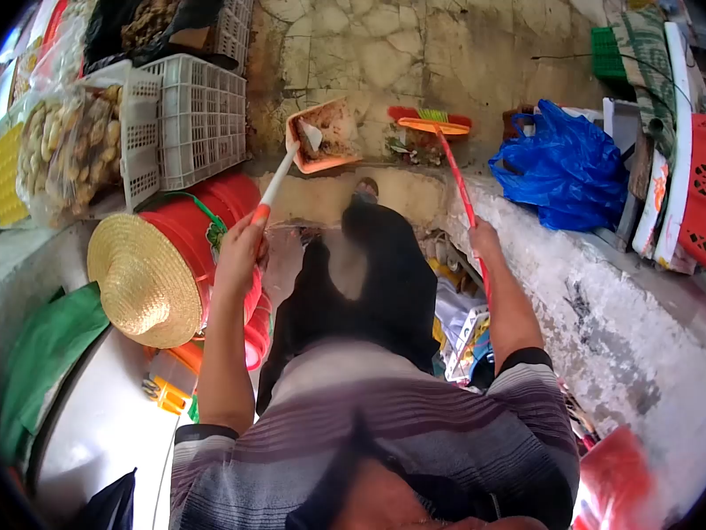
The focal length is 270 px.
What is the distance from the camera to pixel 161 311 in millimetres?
491

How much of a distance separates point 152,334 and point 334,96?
1070mm

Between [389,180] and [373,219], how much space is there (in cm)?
43.5

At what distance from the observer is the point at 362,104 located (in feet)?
3.28

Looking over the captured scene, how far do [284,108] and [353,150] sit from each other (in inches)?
14.17

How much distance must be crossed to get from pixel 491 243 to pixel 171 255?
0.67 m

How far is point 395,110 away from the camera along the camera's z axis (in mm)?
1018

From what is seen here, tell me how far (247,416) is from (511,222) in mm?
770

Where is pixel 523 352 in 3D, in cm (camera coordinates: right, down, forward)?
(22.9, 12.2, 30.0)

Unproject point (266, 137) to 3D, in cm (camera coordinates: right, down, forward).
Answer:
(-37.4, -54.1, 102.7)

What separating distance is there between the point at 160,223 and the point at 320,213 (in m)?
0.70

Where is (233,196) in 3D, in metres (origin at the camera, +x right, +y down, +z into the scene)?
(-0.377, -0.211, 0.777)

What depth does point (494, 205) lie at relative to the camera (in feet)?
2.43

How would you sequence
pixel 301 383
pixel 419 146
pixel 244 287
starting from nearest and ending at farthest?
pixel 301 383 < pixel 244 287 < pixel 419 146

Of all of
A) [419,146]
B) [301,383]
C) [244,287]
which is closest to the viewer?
[301,383]

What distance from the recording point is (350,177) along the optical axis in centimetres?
103.6

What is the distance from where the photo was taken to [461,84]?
949 mm

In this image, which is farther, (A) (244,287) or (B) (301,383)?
(A) (244,287)

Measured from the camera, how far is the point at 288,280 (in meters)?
1.42

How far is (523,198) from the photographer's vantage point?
0.52 m

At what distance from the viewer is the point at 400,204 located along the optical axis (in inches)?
43.04
